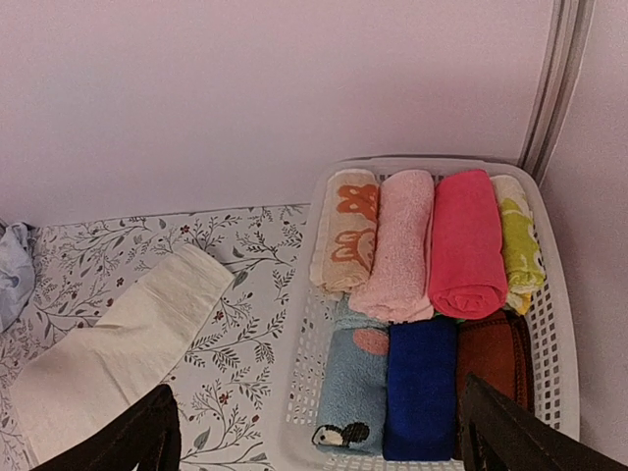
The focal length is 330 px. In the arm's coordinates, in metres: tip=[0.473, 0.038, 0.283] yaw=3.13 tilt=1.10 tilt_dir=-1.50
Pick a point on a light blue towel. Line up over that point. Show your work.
Light blue towel: at (351, 407)
Spot straight below the gripper: (360, 432)
Error right in the picture ~ -0.007 m
Error up in the picture ~ 0.024 m
Picture right, in the arm's axes = (cos(yaw), sin(yaw)) = (cos(3.13), sin(3.13)) = (-1.000, 0.012)
Picture up, in the arm's axes = (-sin(yaw), cos(yaw)) = (-0.012, -1.000)
Move = error right * picture right + error up * picture up = -0.007 * (-1.000, 0.012) + 0.024 * (-0.012, -1.000) = (0.007, -0.024) m
Goal = tip + move = (0.473, 0.038) + (0.007, -0.024) = (0.480, 0.014) m
Distance to move = sqrt(0.007**2 + (-0.024)**2) = 0.025 m
Lined up before moving (within 0.02 m)? 0.025 >= 0.02, so no
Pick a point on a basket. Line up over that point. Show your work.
Basket: at (292, 406)
Spot straight below the gripper: (360, 432)
Error right in the picture ~ -0.056 m
Error up in the picture ~ 0.024 m
Picture right, in the arm's axes = (cos(yaw), sin(yaw)) = (cos(3.13), sin(3.13)) = (-1.000, 0.012)
Picture up, in the arm's axes = (-sin(yaw), cos(yaw)) = (-0.012, -1.000)
Move = error right * picture right + error up * picture up = -0.056 * (-1.000, 0.012) + 0.024 * (-0.012, -1.000) = (0.056, -0.025) m
Goal = tip + move = (0.473, 0.038) + (0.056, -0.025) = (0.529, 0.013) m
Distance to move = sqrt(0.056**2 + (-0.025)**2) = 0.061 m
Lined up before moving (within 0.02 m)? 0.061 >= 0.02, so no
